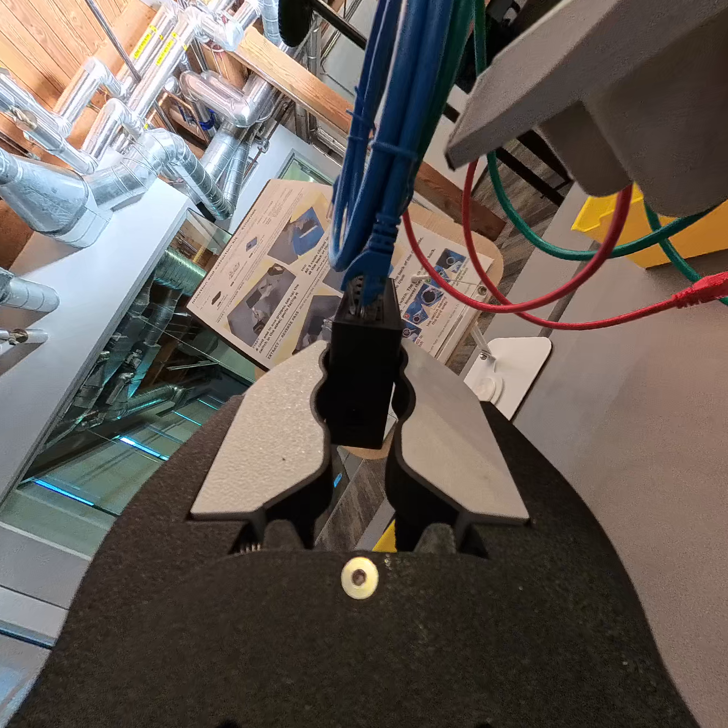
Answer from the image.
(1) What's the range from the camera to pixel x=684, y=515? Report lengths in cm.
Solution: That's 22.0 cm.
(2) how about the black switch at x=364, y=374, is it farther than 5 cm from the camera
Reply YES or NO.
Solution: YES.
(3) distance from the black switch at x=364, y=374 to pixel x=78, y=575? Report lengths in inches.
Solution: My estimate is 139.3 in.
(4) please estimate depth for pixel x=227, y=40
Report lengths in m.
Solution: 2.203 m or so.
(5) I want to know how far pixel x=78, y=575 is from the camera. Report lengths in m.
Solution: About 2.352 m.
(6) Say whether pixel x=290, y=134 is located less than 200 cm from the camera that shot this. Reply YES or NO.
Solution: NO.
